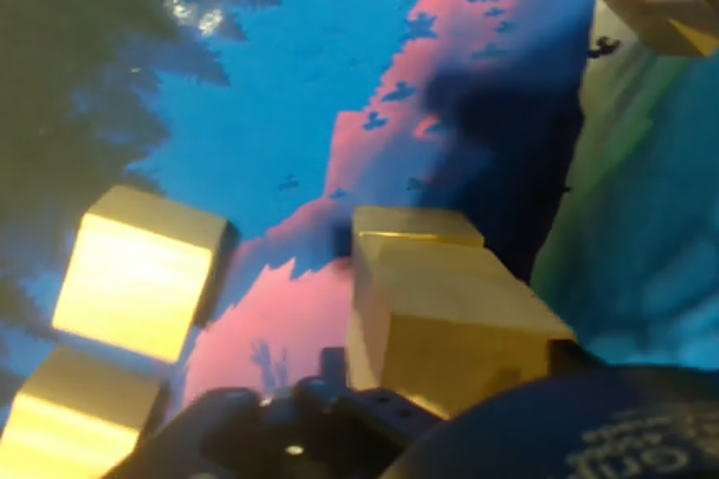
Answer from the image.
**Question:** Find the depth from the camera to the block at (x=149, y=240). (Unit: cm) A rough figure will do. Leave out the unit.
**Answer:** 34

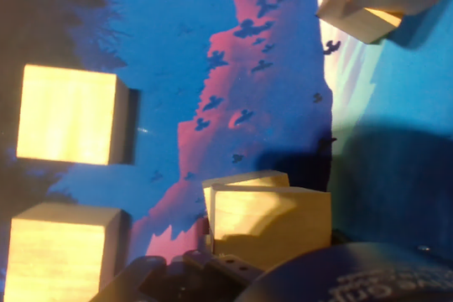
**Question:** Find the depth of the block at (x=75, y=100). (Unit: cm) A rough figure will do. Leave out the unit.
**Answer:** 25

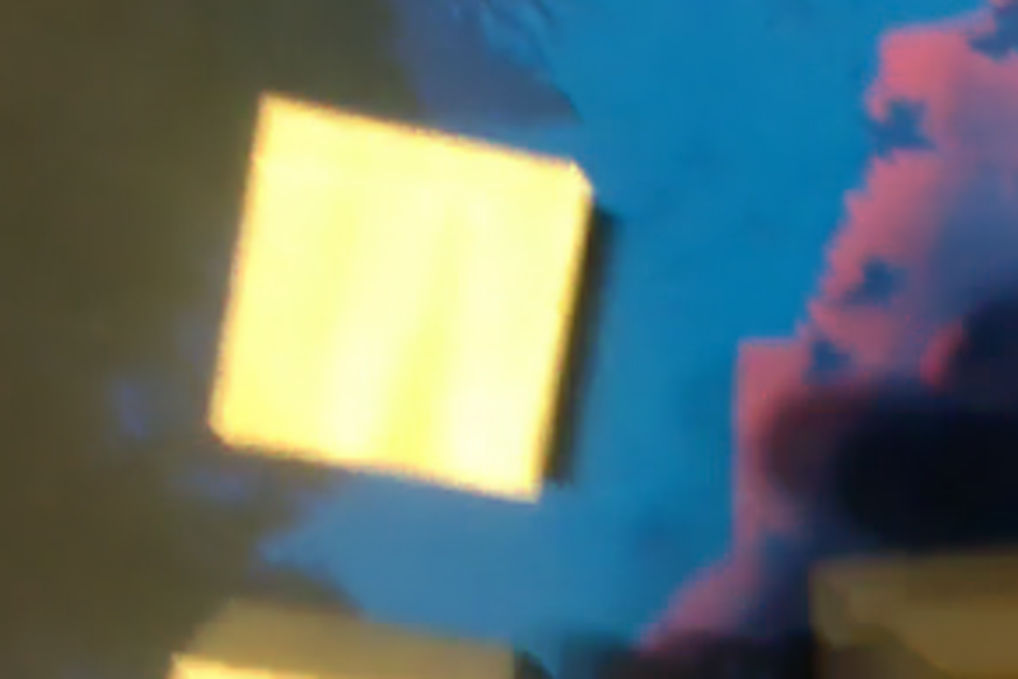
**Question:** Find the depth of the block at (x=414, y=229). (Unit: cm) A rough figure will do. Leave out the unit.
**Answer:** 29

